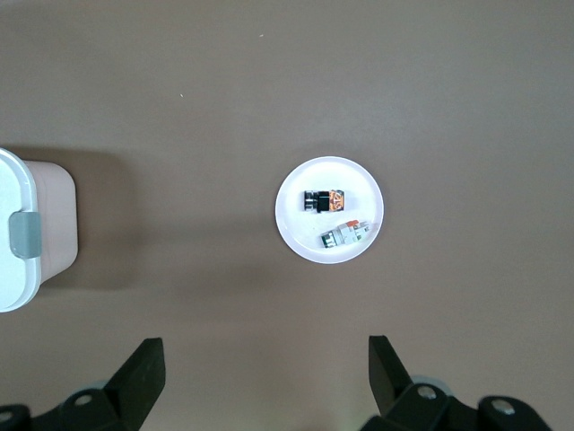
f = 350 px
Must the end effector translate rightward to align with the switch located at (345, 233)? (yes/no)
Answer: Yes
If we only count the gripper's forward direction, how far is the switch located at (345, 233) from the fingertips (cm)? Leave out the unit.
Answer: 41.5
